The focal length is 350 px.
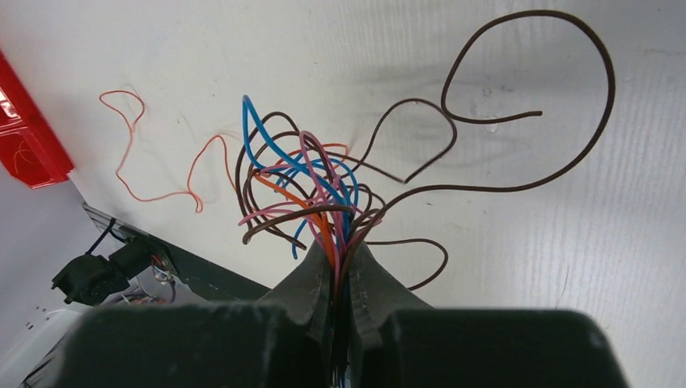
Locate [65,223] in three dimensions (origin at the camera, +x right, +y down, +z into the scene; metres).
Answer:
(-0.695, 0.066, 0.865)

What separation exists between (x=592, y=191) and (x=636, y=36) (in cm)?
7.2

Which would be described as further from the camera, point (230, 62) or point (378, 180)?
point (230, 62)

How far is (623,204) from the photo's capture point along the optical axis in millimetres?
170

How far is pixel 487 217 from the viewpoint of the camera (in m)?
0.218

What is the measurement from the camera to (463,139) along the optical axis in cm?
20.1

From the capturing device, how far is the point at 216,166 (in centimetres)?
38.1

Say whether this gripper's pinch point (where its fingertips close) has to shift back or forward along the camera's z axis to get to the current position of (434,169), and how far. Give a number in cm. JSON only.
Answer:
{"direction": "forward", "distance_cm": 7.3}

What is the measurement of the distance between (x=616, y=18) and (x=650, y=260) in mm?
120

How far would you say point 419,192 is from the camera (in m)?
0.239

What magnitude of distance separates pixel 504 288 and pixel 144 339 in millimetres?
250

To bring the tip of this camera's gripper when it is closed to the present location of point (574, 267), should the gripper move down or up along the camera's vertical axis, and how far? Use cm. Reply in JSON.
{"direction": "down", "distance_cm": 2.3}

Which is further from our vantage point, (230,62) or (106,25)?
(106,25)

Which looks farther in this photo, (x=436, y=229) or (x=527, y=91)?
(x=436, y=229)

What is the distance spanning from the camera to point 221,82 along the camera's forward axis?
30.1 centimetres

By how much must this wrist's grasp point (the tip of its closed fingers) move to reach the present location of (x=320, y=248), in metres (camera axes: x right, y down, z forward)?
(-0.007, 0.000, -0.030)

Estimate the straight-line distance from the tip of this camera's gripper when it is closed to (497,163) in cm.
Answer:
10.6

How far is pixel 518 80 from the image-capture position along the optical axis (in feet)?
0.552

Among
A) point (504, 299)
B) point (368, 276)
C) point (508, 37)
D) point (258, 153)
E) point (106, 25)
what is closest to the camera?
point (368, 276)

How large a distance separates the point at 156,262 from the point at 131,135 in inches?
13.20

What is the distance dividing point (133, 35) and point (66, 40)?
173 mm

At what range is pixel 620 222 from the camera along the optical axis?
6.87 inches

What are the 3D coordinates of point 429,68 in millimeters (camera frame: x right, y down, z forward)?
(47, -71, 190)

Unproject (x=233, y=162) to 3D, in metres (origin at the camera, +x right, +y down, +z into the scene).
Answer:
(-0.113, -0.036, 0.357)

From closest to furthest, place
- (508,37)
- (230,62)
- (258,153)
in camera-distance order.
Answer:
(508,37) → (230,62) → (258,153)

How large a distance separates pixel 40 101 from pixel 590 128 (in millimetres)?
833

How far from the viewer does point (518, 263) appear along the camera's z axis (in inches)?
8.74
